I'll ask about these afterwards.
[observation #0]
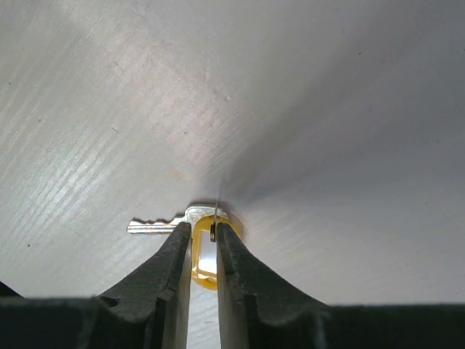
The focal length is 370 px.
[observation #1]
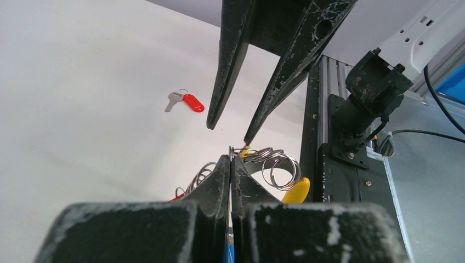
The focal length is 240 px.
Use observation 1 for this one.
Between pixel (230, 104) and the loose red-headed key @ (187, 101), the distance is 3.2 in.
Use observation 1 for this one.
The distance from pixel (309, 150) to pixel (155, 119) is 10.7 in.
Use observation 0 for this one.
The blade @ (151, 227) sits 6.9 in from the camera.
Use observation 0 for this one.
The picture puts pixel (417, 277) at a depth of 6.3 in.
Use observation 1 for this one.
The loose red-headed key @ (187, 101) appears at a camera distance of 16.4 in.
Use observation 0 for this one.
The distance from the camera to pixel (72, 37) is 5.1 in.
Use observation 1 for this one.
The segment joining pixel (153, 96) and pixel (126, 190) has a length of 7.1 in.
